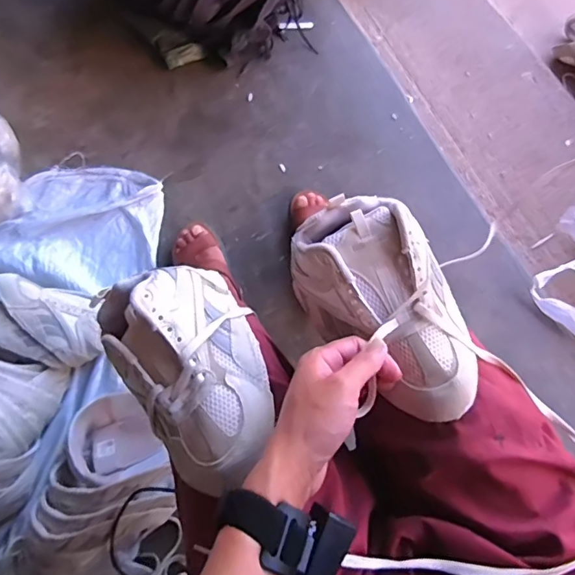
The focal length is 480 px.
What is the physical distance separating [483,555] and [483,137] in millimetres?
903

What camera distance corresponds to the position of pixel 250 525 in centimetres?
31.8

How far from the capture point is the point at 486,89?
1.085 meters

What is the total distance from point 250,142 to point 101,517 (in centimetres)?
74.1

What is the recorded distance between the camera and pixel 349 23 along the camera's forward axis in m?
1.144

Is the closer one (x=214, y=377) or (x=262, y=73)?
(x=214, y=377)

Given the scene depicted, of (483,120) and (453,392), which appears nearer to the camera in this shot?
(453,392)

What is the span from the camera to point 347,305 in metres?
0.426

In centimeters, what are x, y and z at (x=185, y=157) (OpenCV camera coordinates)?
(-22.7, -29.3, 104.3)

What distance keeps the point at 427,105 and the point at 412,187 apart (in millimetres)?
223

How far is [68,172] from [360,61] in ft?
2.389

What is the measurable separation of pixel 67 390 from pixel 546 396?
846 mm

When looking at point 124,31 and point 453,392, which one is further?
point 124,31

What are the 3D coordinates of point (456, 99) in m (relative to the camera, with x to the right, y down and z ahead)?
(0.404, -0.448, 1.076)

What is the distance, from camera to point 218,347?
427mm

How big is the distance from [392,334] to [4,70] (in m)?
1.150

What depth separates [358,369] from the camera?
0.363 meters

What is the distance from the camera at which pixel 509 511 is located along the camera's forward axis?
0.405 metres

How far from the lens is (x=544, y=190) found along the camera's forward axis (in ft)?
3.226

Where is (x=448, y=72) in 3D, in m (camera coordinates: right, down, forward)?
(0.395, -0.527, 1.101)

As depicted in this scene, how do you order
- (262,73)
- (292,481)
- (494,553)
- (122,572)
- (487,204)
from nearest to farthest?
(292,481), (494,553), (122,572), (487,204), (262,73)

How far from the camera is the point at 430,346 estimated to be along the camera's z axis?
0.415 metres

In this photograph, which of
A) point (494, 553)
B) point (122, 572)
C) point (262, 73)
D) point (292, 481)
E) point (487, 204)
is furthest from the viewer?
point (262, 73)
